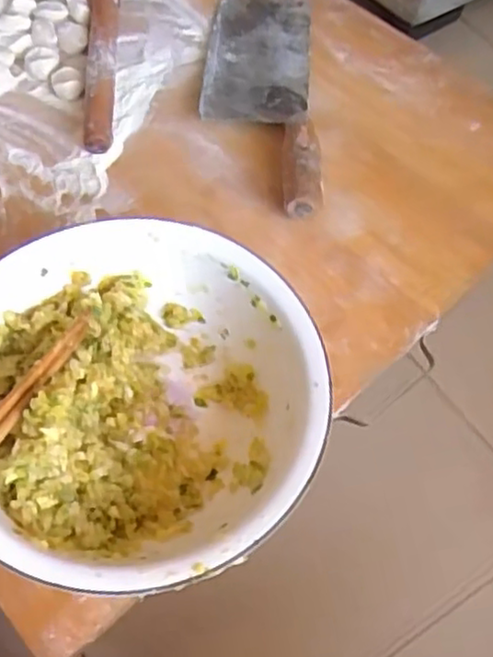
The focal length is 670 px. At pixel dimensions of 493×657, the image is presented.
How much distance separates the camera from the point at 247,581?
96.0 cm

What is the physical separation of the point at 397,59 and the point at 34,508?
0.49m

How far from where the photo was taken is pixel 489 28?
1.40 meters

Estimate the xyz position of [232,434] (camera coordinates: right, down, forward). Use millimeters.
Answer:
(-11, 68, 426)

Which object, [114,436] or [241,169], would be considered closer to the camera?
[114,436]

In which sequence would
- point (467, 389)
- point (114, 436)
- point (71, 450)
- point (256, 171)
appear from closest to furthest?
1. point (71, 450)
2. point (114, 436)
3. point (256, 171)
4. point (467, 389)

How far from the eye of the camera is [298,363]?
1.319 feet

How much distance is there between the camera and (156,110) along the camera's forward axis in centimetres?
57.5

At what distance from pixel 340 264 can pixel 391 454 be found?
49.7 cm

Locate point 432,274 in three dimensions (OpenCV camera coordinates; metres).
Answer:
(0.136, -0.039, 0.521)

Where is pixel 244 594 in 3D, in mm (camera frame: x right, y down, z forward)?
(-7, 381, 957)

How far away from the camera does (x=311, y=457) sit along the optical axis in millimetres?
362

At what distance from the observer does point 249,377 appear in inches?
16.97

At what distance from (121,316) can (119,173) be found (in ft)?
0.53

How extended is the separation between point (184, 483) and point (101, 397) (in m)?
0.07

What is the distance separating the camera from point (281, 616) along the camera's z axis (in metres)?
0.94

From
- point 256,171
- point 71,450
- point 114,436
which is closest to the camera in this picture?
point 71,450

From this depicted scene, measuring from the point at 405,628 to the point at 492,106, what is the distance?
2.154 ft

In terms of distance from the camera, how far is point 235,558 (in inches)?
13.08

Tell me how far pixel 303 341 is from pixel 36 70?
375 mm

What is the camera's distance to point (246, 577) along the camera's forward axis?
0.96m

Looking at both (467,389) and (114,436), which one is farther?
(467,389)

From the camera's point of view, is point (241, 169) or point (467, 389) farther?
point (467, 389)
